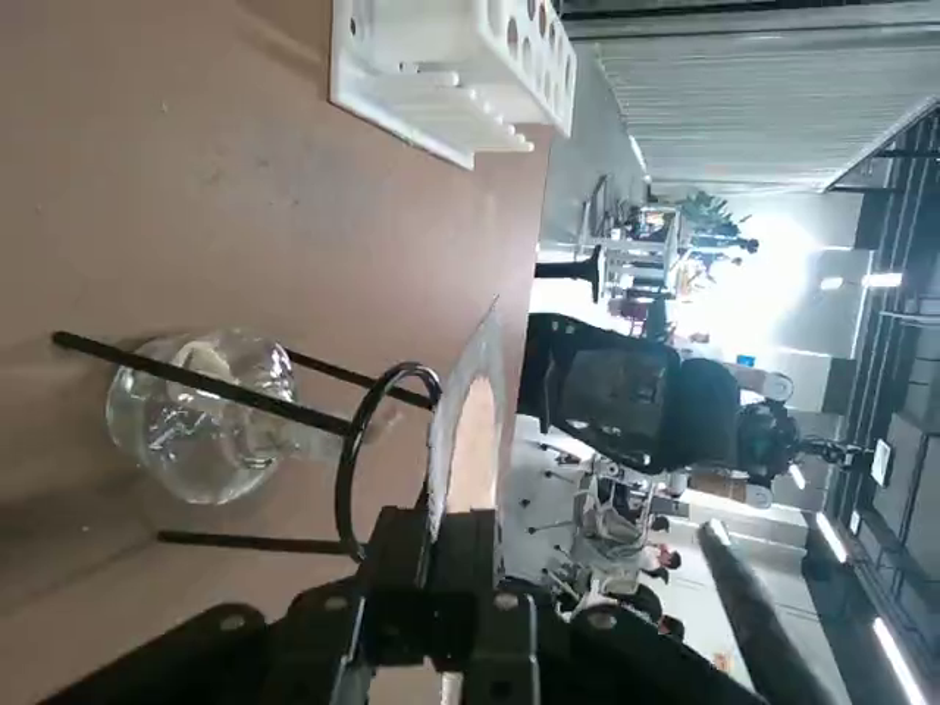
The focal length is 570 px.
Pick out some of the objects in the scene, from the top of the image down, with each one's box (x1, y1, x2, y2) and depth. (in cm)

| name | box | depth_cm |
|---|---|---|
| black office chair | [517, 314, 739, 474] | 176.6 |
| clear glass flask | [106, 329, 342, 505] | 22.8 |
| black tripod stand | [51, 332, 441, 563] | 19.4 |

